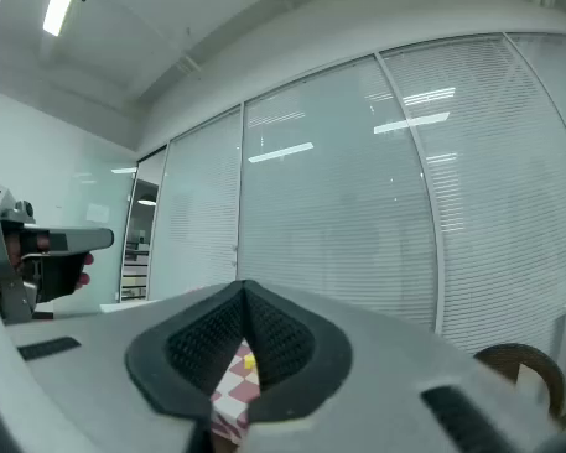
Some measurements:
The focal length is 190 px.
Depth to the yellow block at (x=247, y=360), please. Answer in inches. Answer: 22.1in
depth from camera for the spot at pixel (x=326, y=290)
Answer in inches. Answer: 38.1in
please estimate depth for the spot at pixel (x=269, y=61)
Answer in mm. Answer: 1254mm
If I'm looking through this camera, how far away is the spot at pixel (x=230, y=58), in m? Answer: 1.489m
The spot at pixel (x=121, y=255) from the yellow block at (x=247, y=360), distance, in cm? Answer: 247.9cm
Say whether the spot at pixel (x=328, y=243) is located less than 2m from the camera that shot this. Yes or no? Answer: yes
